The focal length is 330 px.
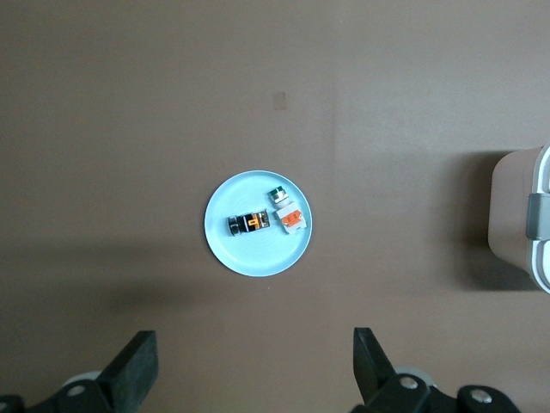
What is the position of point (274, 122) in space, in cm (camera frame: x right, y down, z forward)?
(-0.6, -15.0, 57.0)

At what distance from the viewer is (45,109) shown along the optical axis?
554 mm

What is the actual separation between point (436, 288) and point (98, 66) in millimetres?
707

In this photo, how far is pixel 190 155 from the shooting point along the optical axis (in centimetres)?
57.1

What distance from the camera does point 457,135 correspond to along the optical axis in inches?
22.94

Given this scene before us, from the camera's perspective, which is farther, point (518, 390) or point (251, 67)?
point (518, 390)

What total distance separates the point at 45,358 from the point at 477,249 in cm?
81.1

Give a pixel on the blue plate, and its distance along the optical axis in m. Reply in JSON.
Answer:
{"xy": [249, 258], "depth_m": 0.590}

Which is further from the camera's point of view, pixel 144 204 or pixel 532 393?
pixel 532 393

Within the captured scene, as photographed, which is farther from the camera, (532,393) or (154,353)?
(532,393)

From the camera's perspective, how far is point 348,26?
557mm

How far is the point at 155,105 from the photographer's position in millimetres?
560

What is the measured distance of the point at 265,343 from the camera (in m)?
0.611

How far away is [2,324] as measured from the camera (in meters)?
0.591

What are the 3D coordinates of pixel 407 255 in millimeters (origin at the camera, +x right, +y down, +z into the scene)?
(235, 81, 602)

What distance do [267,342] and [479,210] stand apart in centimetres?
45.4

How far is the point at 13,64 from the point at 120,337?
1.632ft

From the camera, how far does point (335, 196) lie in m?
0.587
